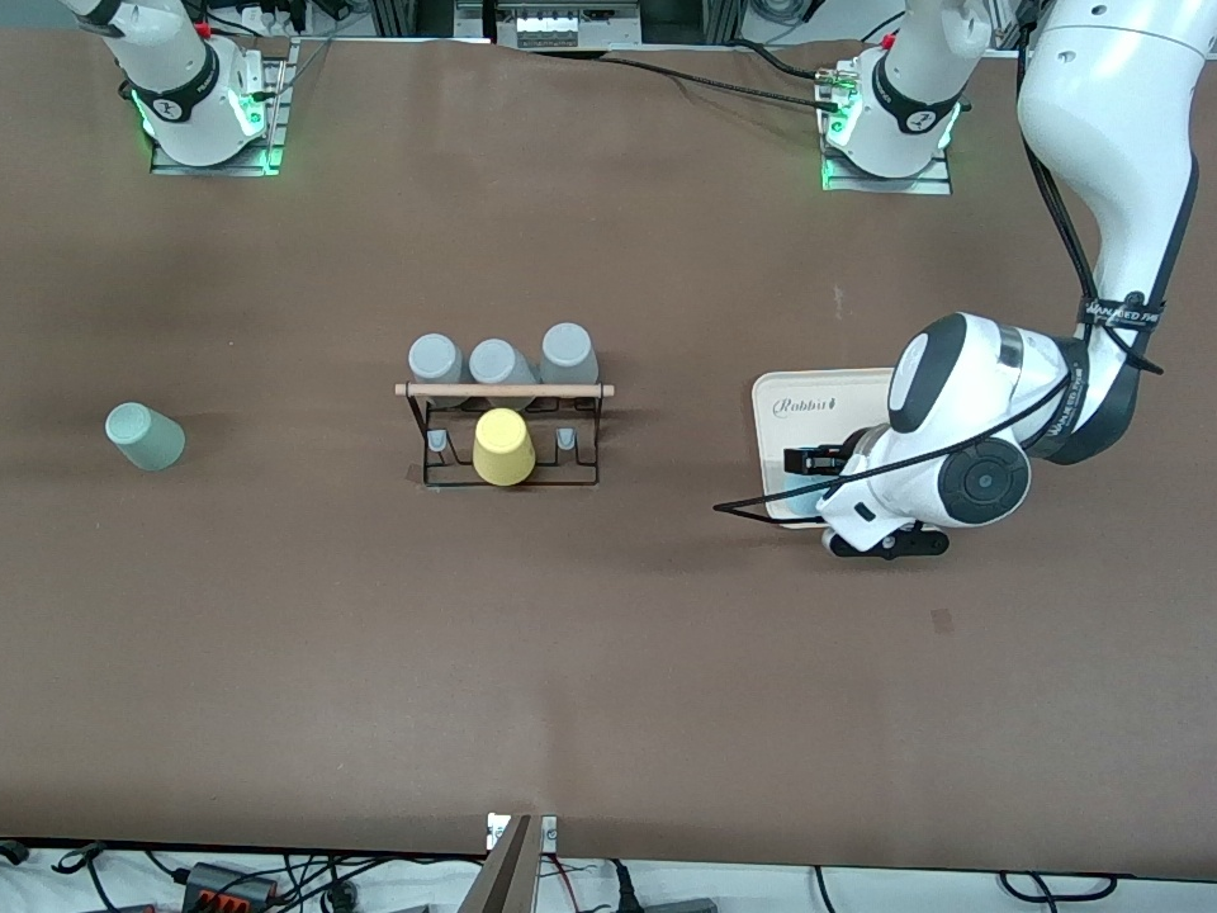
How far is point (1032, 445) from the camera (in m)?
0.685
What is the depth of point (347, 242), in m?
1.231
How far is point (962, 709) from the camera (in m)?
1.010
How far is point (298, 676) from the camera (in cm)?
102.8
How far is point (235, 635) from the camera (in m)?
1.042
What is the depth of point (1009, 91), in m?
1.320
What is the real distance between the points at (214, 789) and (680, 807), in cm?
55.2
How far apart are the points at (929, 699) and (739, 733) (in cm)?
24.0
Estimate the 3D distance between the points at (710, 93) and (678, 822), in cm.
107.1
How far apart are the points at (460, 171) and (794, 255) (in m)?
0.516
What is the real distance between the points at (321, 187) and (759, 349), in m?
0.701
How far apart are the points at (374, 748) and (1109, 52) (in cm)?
96.8
